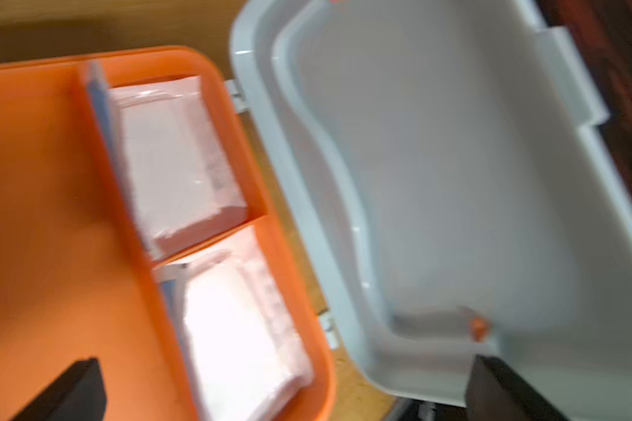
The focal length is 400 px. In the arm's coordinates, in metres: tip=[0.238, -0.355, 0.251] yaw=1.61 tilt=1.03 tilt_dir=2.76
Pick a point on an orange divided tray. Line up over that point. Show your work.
Orange divided tray: at (35, 268)
Spot straight below the gripper: (126, 364)
Error right in the image ~ -0.049 m
Error up in the image ~ 0.039 m
Image right, in the arm's axes = (cos(yaw), sin(yaw)) = (cos(1.61), sin(1.61)) = (-0.039, 0.999)
Image up, in the arm's axes = (-sin(yaw), cos(yaw)) = (-0.999, -0.039)
Move = error right * image right + error up * image up = -0.049 * (-0.039, 0.999) + 0.039 * (-0.999, -0.039) = (-0.037, -0.050) m
Target = tip + move = (0.238, -0.355) + (-0.037, -0.050) = (0.201, -0.405) m
Length of the move = sqrt((-0.037)**2 + (-0.050)**2) = 0.062 m
Lined up before moving (within 0.02 m)? 0.062 >= 0.02, so no
